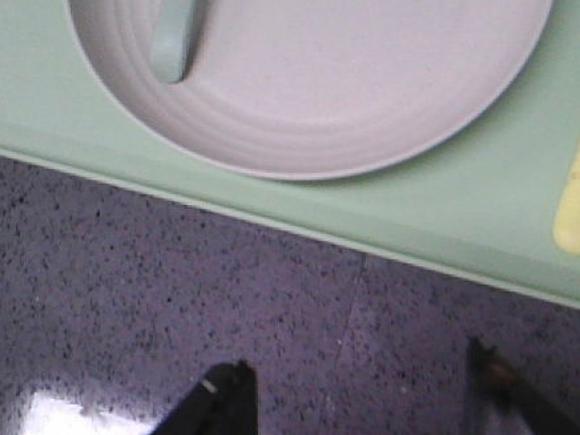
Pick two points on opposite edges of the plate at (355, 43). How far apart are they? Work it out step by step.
Physical span: about 19.6 cm
Opposite edges: (83, 51), (530, 51)
Apparent span = 530 - 83 = 447 px
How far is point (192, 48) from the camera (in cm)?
32.5
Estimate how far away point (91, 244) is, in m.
0.303
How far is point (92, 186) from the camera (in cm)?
31.0
